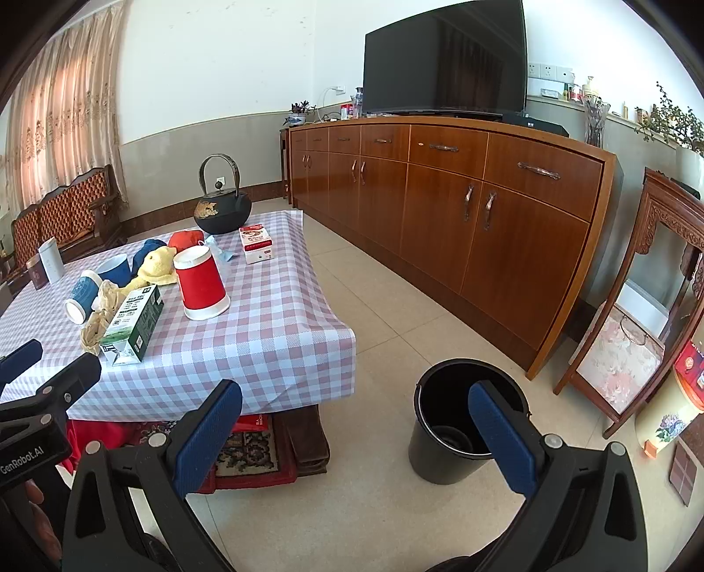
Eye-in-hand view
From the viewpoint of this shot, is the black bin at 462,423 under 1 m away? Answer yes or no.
Yes.
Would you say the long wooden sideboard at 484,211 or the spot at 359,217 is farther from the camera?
The farther one is the spot at 359,217.
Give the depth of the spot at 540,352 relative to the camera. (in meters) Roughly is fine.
0.72 m.
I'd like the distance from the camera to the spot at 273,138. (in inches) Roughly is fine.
I'd say 92 in.
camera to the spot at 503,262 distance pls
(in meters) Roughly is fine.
Looks like 0.79 m.
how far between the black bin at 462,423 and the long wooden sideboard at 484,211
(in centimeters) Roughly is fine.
~65 cm
